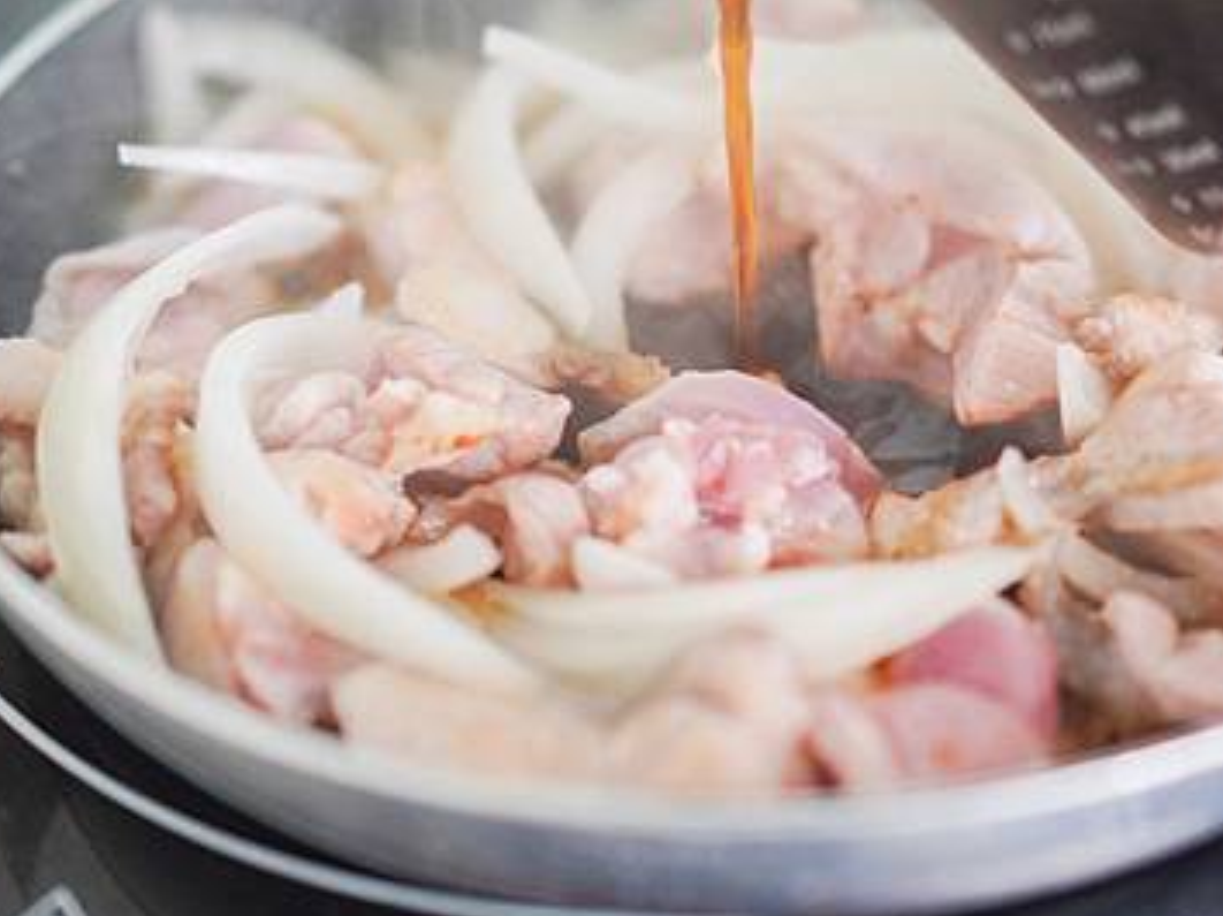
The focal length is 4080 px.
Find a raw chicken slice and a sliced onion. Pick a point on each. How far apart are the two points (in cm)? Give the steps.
Raw chicken slice: at (564, 741), depth ≈ 57.3 cm
Sliced onion: at (772, 603), depth ≈ 59.9 cm
Difference across the image ≈ 3.5 cm
Depth difference = 59.9 - 57.3 = 2.6 cm
Distance = √(difference across the image² + depth difference²) = √(3.5² + 2.6²) = 4.4 cm
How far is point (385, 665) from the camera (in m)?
0.594
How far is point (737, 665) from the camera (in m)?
0.577
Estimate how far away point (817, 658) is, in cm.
59.2
